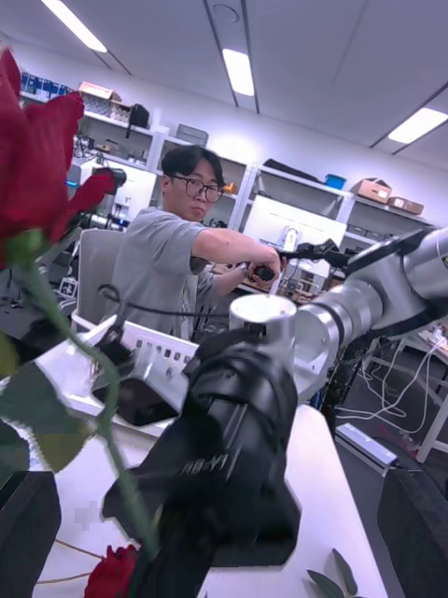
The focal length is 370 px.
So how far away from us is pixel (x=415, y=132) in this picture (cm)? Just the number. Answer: 440.9
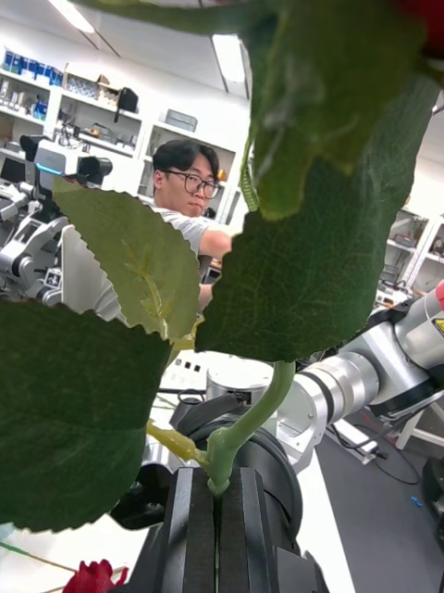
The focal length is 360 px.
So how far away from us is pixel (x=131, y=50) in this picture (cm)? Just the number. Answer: 514.9
